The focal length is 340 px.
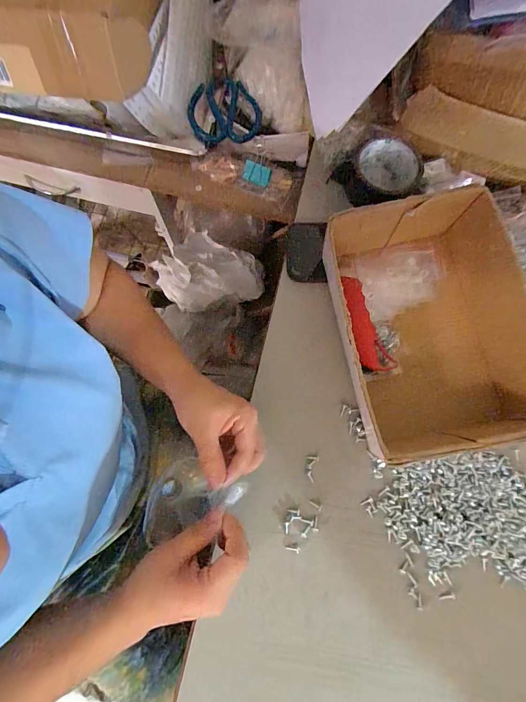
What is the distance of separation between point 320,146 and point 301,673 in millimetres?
652

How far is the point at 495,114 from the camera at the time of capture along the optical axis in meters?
0.39

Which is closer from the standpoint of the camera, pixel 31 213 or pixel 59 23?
pixel 31 213

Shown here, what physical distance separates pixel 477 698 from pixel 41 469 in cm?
48.2

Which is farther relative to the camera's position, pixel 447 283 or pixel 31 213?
pixel 447 283

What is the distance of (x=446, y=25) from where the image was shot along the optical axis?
0.31 meters

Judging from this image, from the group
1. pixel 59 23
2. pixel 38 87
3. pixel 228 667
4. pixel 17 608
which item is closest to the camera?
pixel 17 608

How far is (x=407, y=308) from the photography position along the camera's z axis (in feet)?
1.38

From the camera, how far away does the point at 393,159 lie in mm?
477

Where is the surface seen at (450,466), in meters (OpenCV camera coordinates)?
(0.214, 0.131, 0.392)

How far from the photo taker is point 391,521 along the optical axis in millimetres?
376

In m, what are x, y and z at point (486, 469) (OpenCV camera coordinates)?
(0.252, 0.134, 0.388)

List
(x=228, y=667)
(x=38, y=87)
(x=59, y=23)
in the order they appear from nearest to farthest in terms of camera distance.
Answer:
(x=228, y=667) < (x=59, y=23) < (x=38, y=87)

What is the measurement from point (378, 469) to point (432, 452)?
96mm

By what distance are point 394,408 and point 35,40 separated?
0.62 m

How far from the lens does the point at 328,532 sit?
0.38 meters

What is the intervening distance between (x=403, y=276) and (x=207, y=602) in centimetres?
39.5

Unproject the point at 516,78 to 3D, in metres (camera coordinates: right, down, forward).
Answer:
(0.256, -0.274, 0.347)

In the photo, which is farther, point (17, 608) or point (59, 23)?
point (59, 23)

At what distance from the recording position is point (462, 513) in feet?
1.23

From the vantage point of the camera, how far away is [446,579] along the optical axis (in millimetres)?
362

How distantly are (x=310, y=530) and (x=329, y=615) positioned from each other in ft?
0.28

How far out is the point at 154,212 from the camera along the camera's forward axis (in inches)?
26.18
